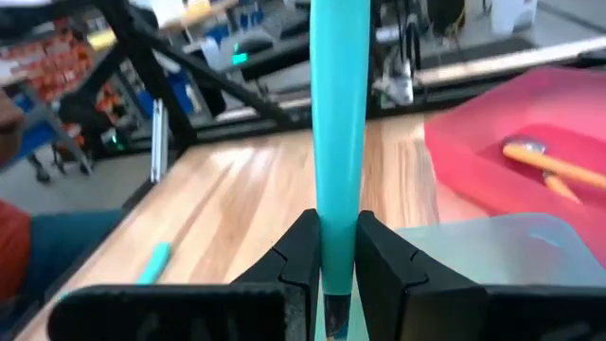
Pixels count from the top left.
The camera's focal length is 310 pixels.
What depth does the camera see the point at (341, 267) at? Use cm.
That's 9.6 centimeters.

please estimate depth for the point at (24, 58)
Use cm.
About 284.5 centimeters from the camera.

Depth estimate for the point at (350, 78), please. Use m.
I'd say 0.079 meters.

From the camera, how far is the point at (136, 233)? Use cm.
Maybe 43.7 centimeters.

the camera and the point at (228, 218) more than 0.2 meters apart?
yes

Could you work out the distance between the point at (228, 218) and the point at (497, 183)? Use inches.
Around 12.2 inches, point to point.

